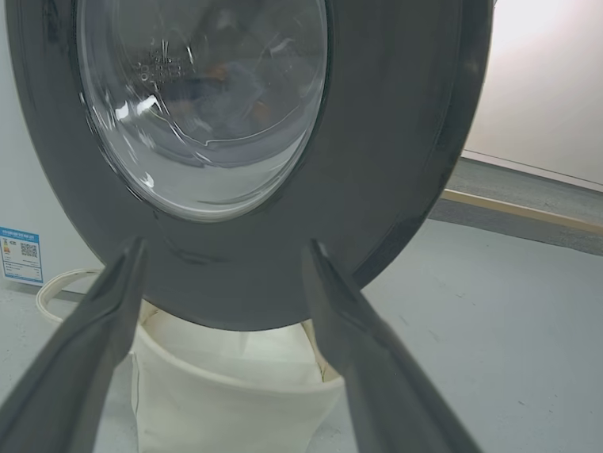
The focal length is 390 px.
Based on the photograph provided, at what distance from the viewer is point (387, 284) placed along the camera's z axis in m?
0.976

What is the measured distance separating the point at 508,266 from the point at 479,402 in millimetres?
594

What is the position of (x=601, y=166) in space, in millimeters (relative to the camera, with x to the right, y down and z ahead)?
(1223, -250, 1729)

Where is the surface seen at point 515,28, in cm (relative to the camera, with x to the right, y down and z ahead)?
(72.7, -67.7, 137.8)

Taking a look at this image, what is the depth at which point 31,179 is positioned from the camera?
1.621 feet

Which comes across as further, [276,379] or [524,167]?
[524,167]

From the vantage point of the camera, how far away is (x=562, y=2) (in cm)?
133.9

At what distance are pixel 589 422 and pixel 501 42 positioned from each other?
46.28 inches

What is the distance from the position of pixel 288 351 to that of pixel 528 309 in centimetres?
79.3

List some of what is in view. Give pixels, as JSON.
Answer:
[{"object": "door", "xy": [389, 130]}]

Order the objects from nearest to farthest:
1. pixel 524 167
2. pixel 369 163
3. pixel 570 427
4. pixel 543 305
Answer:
pixel 369 163
pixel 570 427
pixel 543 305
pixel 524 167

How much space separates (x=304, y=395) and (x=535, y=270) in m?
1.107

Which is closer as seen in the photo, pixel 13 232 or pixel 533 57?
pixel 13 232

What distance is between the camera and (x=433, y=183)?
9.22 inches

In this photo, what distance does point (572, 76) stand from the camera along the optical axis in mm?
1499

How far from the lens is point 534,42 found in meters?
1.413

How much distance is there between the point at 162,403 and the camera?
1.389 ft

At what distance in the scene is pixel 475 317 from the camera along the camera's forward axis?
98.0 cm
